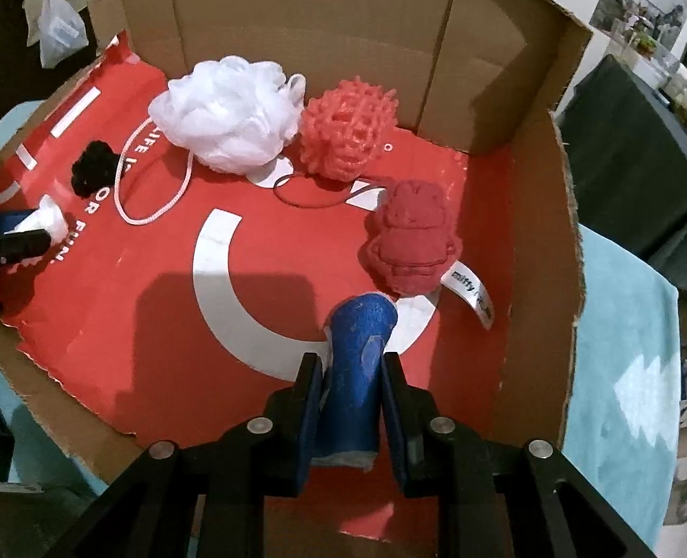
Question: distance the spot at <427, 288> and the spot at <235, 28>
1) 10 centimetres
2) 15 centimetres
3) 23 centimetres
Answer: 3

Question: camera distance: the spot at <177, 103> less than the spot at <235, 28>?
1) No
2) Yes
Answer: 2

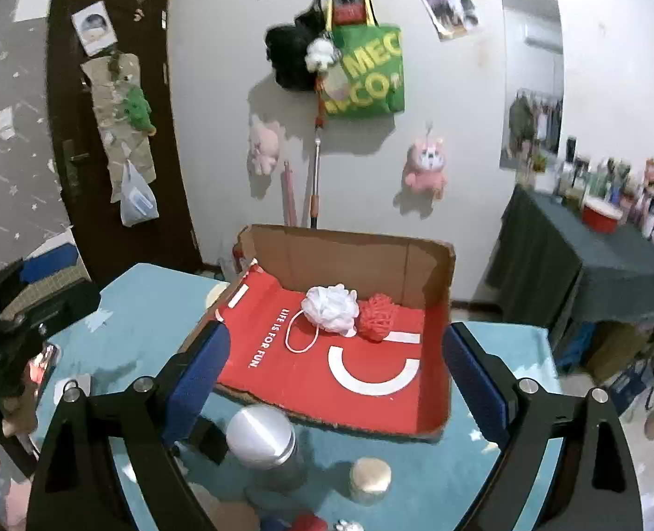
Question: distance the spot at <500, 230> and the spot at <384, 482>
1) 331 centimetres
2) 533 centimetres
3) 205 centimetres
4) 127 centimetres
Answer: 4

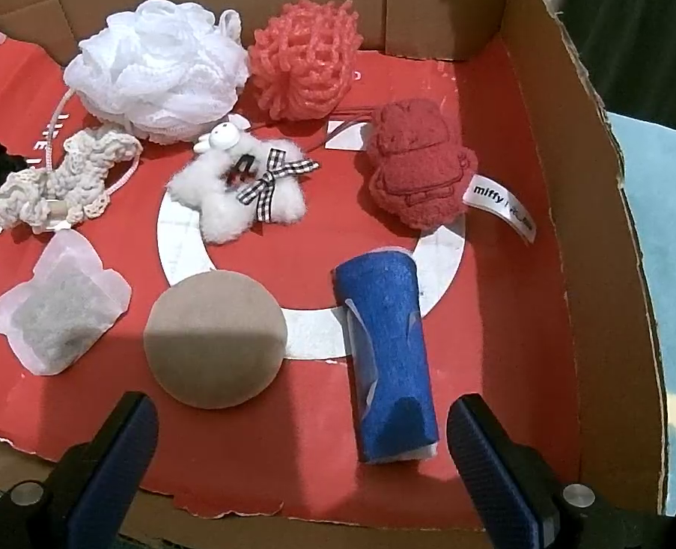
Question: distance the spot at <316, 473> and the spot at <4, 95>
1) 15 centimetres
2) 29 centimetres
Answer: 2

